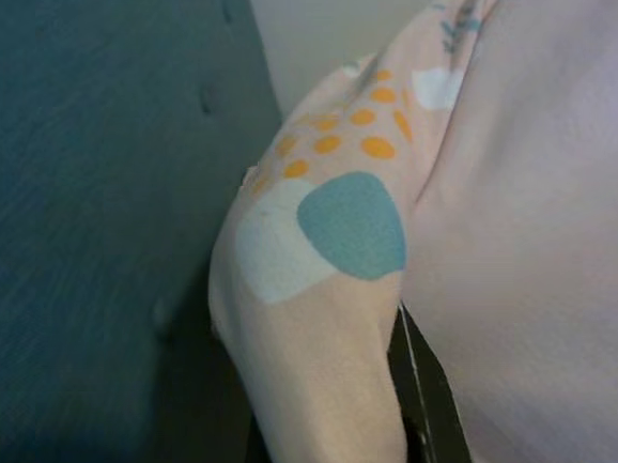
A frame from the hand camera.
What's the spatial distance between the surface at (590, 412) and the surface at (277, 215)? About 6.5 centimetres
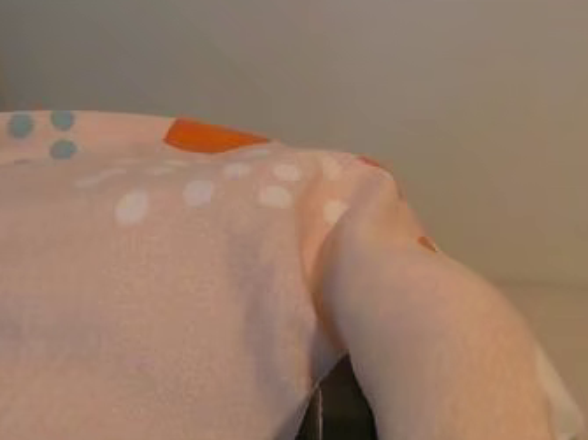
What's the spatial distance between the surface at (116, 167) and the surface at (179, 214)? About 2.2 centimetres
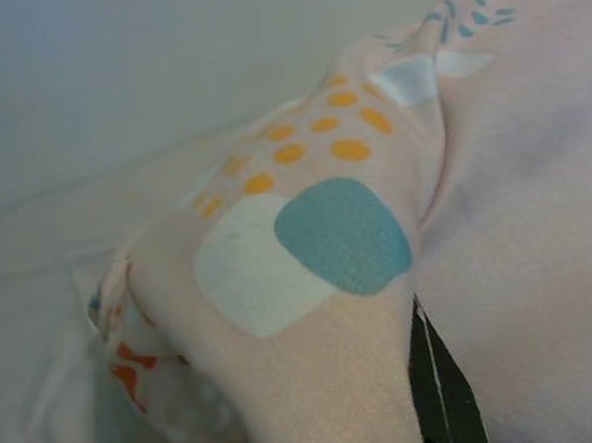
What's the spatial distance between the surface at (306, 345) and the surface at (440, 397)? About 2.0 centimetres
